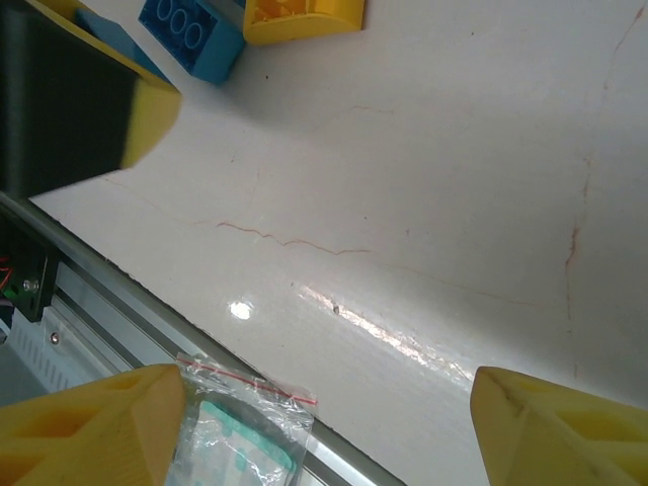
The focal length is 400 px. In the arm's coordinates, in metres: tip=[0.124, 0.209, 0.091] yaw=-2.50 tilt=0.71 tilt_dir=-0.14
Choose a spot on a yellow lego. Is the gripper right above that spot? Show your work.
Yellow lego: pixel (273, 20)
Where the gripper would land: (430, 327)
Gap right in the image ≈ -0.063 m
Gap up in the image ≈ 0.134 m
Image right, in the arm's axes = (cos(yaw), sin(yaw)) = (cos(-2.50), sin(-2.50)) = (-0.801, -0.598)
Image up, in the arm's axes = (-sin(yaw), cos(yaw)) = (0.598, -0.801)
Move = gap right × image right + gap up × image up = -0.063 × (-0.801, -0.598) + 0.134 × (0.598, -0.801) = (0.131, -0.070) m
New position = tip + move = (0.124, 0.209) + (0.131, -0.070) = (0.255, 0.139) m
Distance to move = √(0.131² + (-0.070)²) = 0.149 m
Lined up (within 0.02 m)? 0.149 ≥ 0.02, so no
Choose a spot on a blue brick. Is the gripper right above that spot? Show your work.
Blue brick: pixel (204, 41)
Where the gripper would land: (430, 327)
Gap right in the image ≈ -0.110 m
Gap up in the image ≈ 0.138 m
Image right, in the arm's axes = (cos(yaw), sin(yaw)) = (cos(-2.50), sin(-2.50)) = (-0.801, -0.598)
Image up, in the arm's axes = (-sin(yaw), cos(yaw)) = (0.598, -0.801)
Move = gap right × image right + gap up × image up = -0.110 × (-0.801, -0.598) + 0.138 × (0.598, -0.801) = (0.171, -0.045) m
New position = tip + move = (0.124, 0.209) + (0.171, -0.045) = (0.295, 0.164) m
Distance to move = √(0.171² + (-0.045)²) = 0.177 m
Lined up (within 0.02 m)? 0.177 ≥ 0.02, so no
